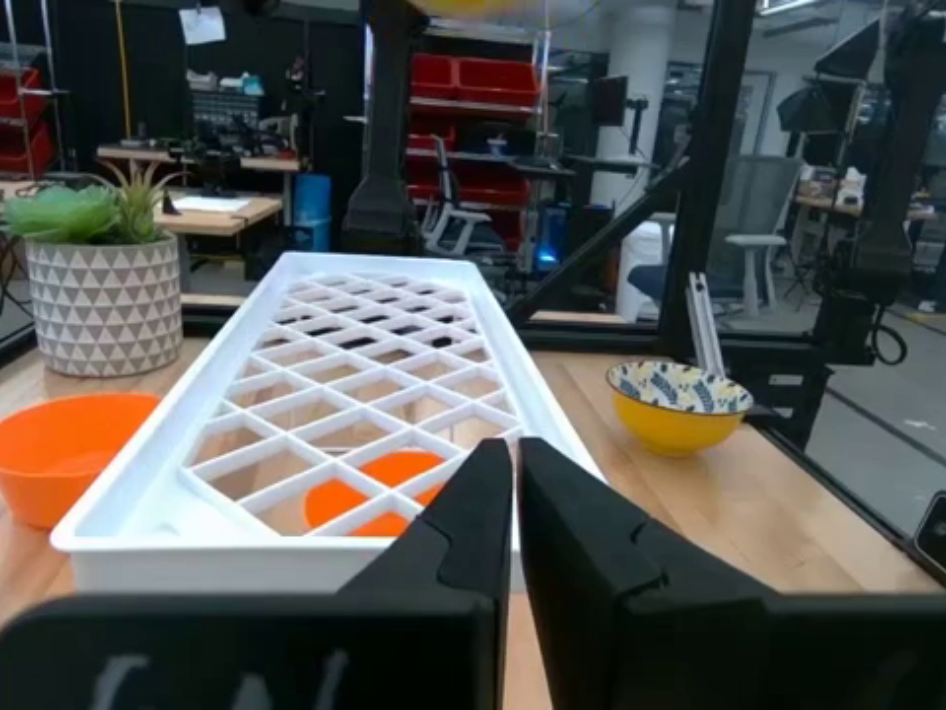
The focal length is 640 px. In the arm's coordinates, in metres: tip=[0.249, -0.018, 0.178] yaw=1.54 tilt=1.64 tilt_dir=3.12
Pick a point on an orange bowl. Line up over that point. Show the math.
Orange bowl: pixel (48, 450)
Spot straight below the gripper: below the image
Offset right in the image: about -0.278 m
Offset up in the image: about 0.295 m
Image right, in the arm's axes = (cos(yaw), sin(yaw)) = (cos(1.54), sin(1.54)) = (0.031, 1.000)
Image up, in the arm's axes = (-sin(yaw), cos(yaw)) = (-1.000, 0.031)
Move = offset right * image right + offset up * image up = -0.278 * (0.031, 1.000) + 0.295 * (-1.000, 0.031) = (-0.304, -0.269) m
Goal = tip + move = (0.249, -0.018) + (-0.304, -0.269) = (-0.055, -0.287) m
Length of the move = sqrt((-0.304)^2 + (-0.269)^2) = 0.406 m
Lined up already (within 0.02 m)? 0.406 >= 0.02, so no
